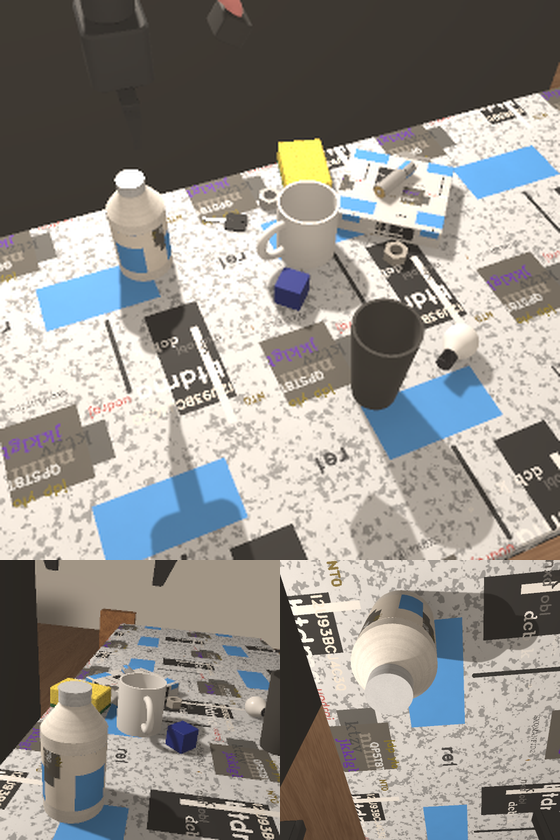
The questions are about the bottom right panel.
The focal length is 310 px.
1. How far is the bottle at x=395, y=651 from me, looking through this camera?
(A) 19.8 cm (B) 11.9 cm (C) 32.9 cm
(A) 19.8 cm
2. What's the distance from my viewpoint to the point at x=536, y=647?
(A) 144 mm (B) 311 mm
(B) 311 mm
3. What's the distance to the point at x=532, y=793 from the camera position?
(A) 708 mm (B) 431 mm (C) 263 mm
(B) 431 mm
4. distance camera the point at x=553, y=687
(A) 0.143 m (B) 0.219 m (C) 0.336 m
(C) 0.336 m
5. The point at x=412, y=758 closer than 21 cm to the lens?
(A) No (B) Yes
(A) No
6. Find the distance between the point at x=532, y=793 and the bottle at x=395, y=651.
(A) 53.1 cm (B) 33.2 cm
(B) 33.2 cm
